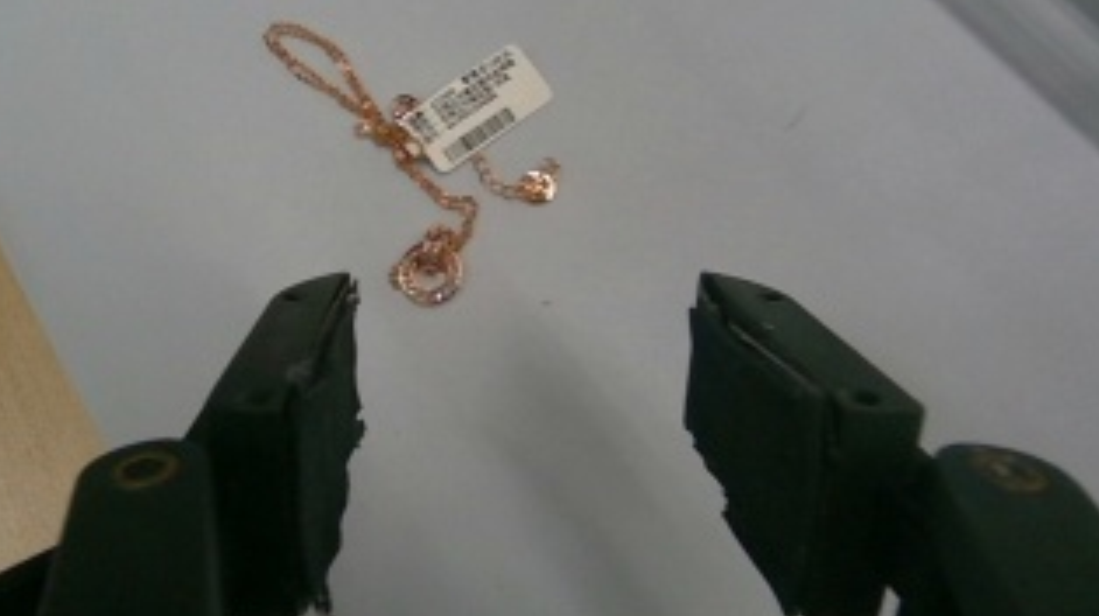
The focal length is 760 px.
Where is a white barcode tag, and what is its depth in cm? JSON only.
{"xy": [481, 106], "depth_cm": 16.1}
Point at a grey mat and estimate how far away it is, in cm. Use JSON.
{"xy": [775, 82], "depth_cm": 16.2}
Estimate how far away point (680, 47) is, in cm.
16.5
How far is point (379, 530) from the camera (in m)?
0.14
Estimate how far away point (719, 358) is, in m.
0.09
